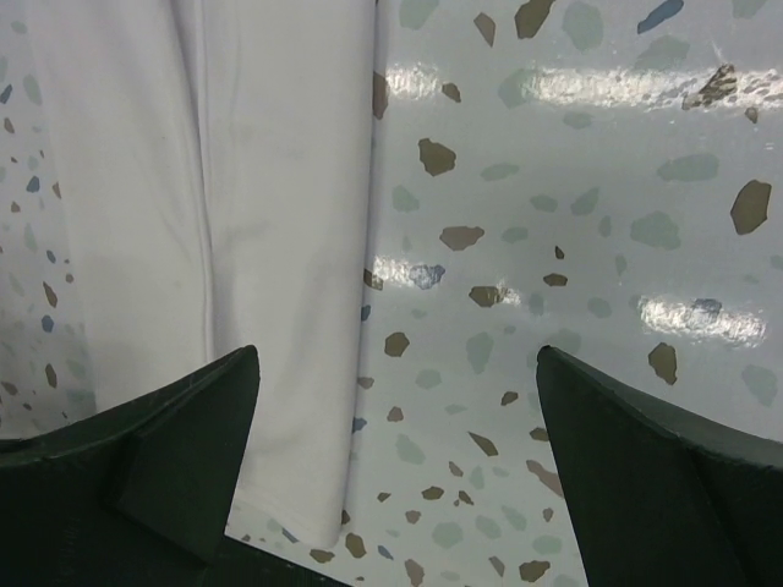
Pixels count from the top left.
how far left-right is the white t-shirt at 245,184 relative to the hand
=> Estimate: 8.4 cm left.
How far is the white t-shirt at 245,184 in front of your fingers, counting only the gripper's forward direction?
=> Around 13.4 cm to go.
